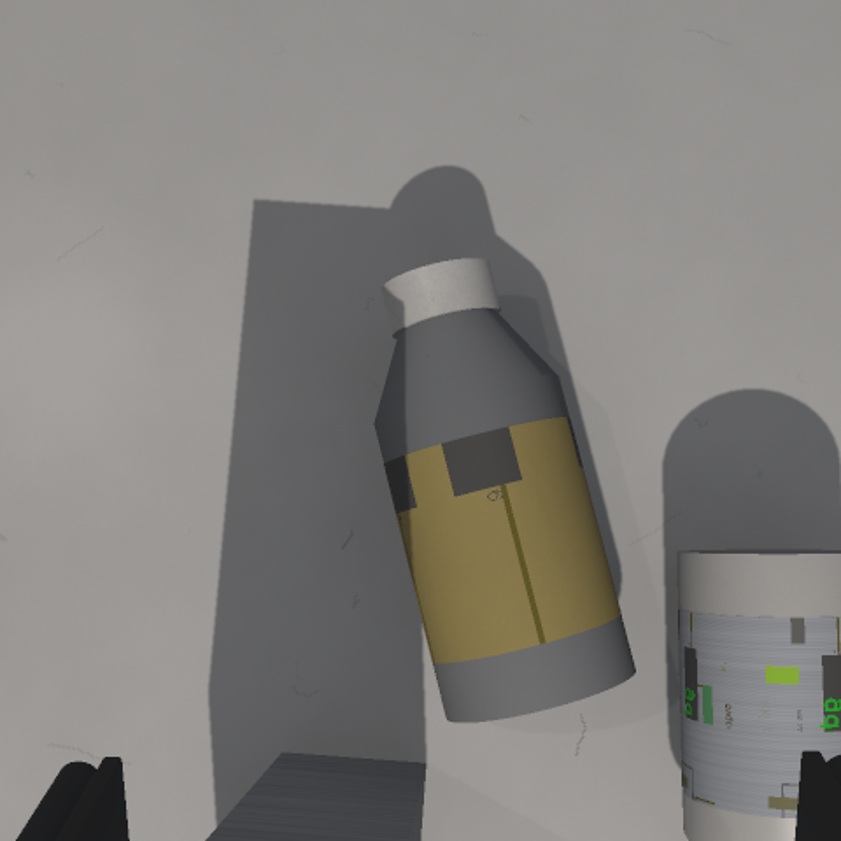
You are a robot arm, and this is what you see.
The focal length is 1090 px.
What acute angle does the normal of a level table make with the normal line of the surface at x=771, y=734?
19 degrees
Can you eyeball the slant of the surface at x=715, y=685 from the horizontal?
52 degrees
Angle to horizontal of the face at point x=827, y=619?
13 degrees
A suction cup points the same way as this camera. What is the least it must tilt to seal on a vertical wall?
84 degrees
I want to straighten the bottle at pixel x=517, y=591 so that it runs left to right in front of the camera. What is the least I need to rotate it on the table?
76 degrees
